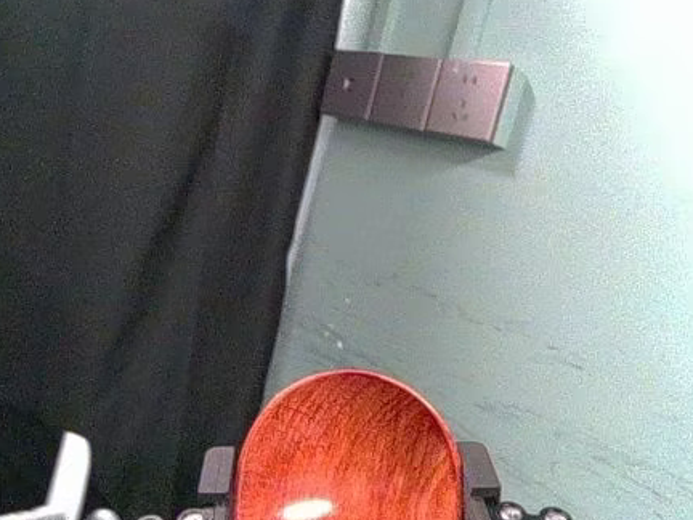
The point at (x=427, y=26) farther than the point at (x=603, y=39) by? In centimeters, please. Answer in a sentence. The gap is 13.5 cm.
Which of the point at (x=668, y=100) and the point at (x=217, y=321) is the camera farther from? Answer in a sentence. The point at (x=217, y=321) is the more distant one.
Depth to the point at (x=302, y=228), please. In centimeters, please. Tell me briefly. About 90.3 cm from the camera.
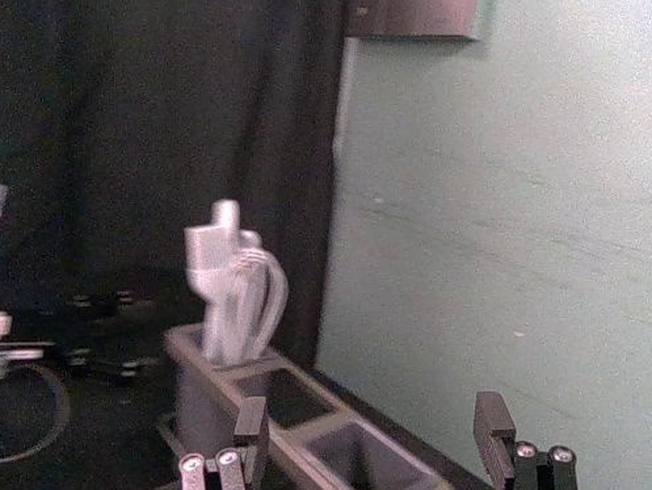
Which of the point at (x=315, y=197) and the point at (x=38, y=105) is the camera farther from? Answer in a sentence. The point at (x=315, y=197) is the more distant one.
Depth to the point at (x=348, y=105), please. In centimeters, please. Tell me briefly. About 100.5 cm from the camera.
